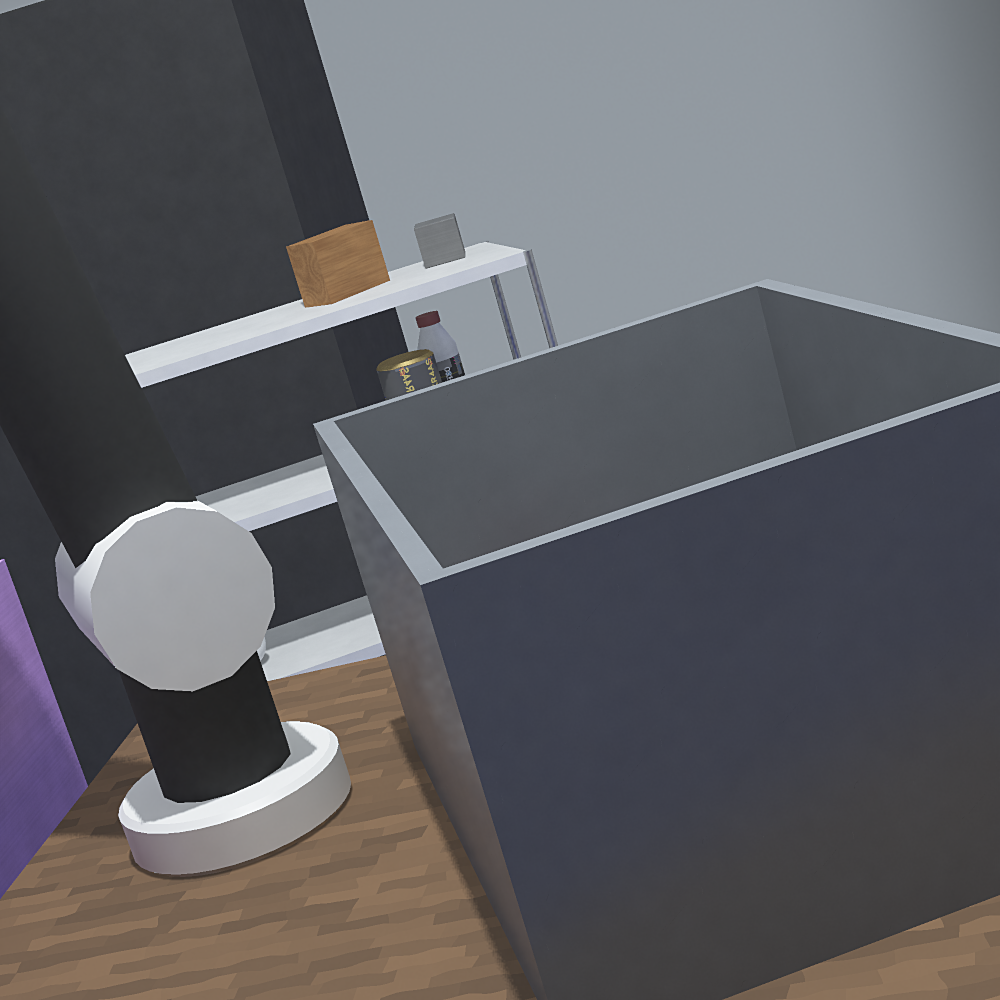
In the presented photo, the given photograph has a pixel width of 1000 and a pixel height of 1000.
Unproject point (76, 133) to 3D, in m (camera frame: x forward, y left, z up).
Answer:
(2.930, 0.688, 0.595)

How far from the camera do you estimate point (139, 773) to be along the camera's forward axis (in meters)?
1.247

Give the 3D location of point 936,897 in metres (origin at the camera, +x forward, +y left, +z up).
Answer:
(0.790, -0.191, -0.174)

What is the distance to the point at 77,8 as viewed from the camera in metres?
2.870

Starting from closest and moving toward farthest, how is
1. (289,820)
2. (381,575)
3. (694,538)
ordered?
(694,538) → (381,575) → (289,820)

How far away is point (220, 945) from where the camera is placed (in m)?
0.961

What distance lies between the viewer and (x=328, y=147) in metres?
3.212

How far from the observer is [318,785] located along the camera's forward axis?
3.508 feet

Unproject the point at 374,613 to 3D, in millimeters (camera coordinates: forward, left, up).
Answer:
(1108, 77, -70)

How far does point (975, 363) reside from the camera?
2.779 feet

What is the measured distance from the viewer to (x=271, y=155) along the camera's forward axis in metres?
2.899

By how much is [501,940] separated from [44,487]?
369mm

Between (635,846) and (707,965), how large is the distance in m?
0.066

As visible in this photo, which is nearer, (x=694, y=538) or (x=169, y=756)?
(x=694, y=538)

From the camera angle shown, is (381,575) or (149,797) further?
(149,797)

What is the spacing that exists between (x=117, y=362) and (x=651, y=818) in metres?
0.441

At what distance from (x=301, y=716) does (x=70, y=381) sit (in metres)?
0.359

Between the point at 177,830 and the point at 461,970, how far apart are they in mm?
249

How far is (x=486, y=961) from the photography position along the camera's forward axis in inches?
34.11

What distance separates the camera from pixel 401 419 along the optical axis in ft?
3.593

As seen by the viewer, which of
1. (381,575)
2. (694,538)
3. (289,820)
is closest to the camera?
(694,538)
